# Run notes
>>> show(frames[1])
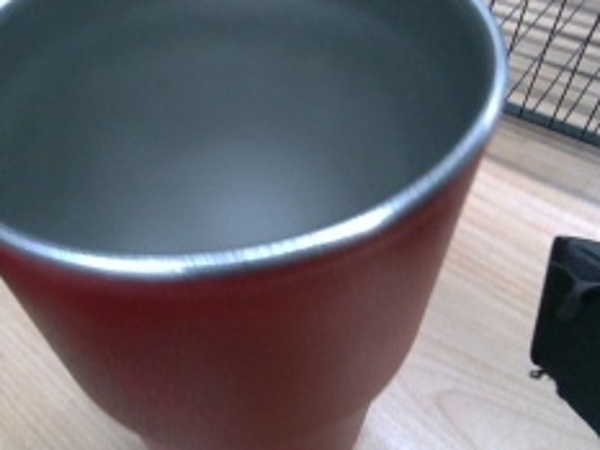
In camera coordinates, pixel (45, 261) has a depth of 6.5 cm.
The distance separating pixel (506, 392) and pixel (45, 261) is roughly 16.3 cm.
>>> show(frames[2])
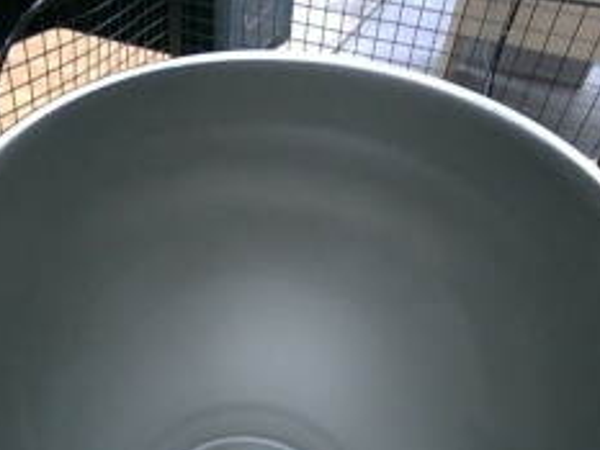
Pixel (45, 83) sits 55.5 cm from the camera.
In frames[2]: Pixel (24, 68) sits 58.1 cm from the camera.
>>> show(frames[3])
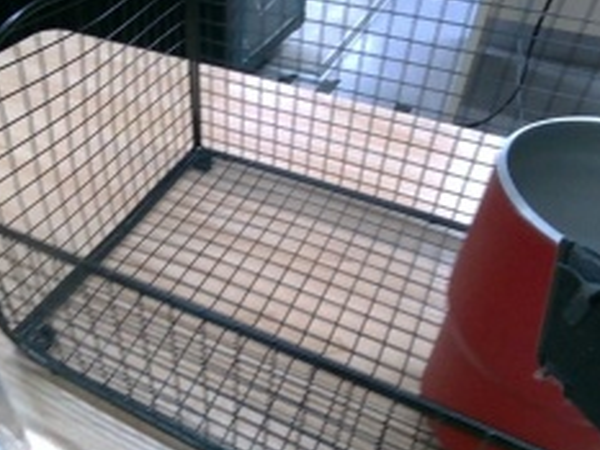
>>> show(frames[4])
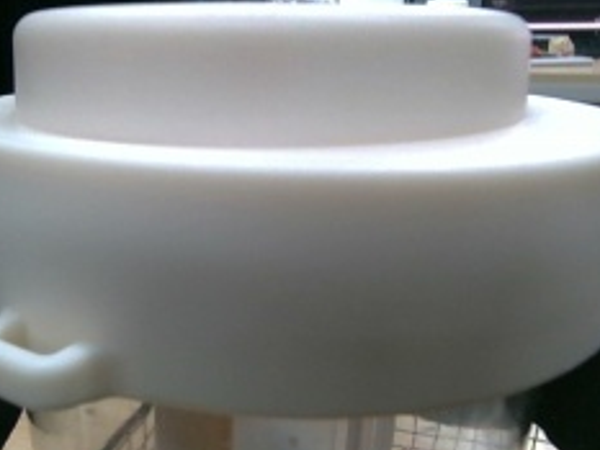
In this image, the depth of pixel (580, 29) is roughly 169.8 cm.
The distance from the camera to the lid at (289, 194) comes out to 4.4 cm.
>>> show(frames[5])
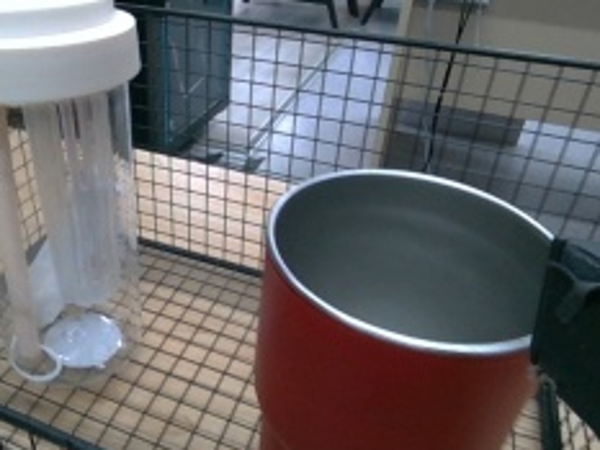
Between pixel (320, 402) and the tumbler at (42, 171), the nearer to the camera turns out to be pixel (320, 402).
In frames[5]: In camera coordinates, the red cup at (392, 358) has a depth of 13.4 cm.
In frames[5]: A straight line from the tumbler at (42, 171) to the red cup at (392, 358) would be 14.4 cm long.
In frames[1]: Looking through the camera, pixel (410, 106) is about 12.3 cm away.
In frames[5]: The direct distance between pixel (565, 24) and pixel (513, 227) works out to 142.5 cm.
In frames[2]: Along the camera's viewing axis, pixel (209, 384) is 13.1 cm out.
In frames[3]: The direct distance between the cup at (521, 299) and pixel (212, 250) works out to 20.4 cm.
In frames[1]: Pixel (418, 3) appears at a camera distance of 11.2 cm.
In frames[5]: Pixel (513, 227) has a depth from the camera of 19.0 cm.
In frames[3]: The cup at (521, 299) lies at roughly 17.7 cm from the camera.
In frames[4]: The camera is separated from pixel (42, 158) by 4.7 cm.
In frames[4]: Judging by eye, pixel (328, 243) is 4.6 cm from the camera.
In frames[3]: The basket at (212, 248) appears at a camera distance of 34.3 cm.
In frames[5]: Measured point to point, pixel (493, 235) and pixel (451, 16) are 138.9 cm apart.
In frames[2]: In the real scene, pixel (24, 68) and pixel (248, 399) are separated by 57.6 cm, point to point.
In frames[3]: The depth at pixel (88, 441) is 24.6 cm.
